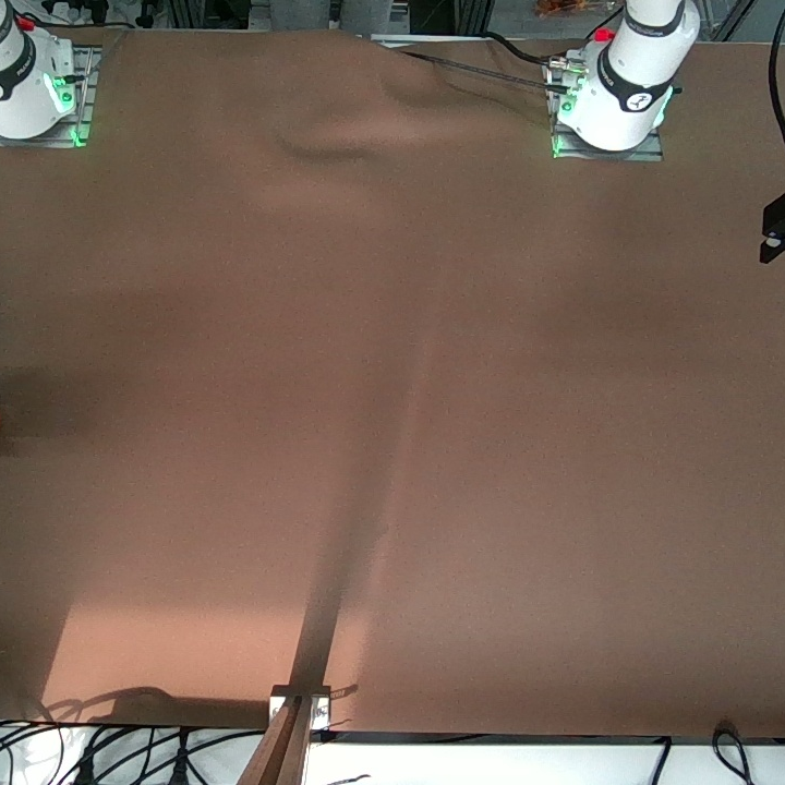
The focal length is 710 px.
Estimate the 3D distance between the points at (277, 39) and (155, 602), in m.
1.01
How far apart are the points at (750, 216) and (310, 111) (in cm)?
77.5
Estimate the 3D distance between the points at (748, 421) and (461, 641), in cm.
56.1
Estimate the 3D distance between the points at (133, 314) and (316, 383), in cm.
31.8
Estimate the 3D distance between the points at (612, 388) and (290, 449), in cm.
50.9
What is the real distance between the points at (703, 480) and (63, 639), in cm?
95.8
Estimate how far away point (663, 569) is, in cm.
102.3
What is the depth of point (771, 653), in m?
0.99
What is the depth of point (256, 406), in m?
1.10
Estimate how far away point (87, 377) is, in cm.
111.4
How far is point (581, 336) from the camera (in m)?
1.14
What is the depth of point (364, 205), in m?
1.21
